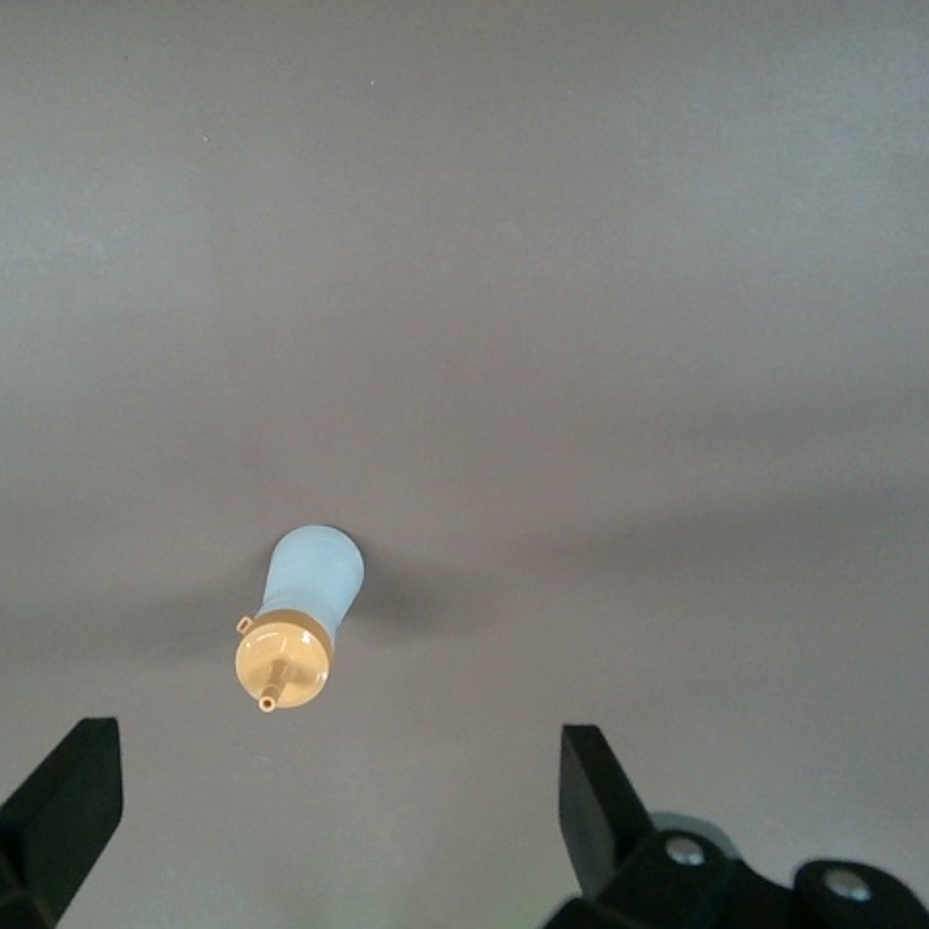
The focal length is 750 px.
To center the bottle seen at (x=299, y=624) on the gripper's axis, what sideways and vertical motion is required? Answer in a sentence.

Move the gripper 1.6 inches to the left and 2.2 inches down.

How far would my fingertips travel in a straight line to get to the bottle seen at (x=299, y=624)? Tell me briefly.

10.2 inches from the fingertips.

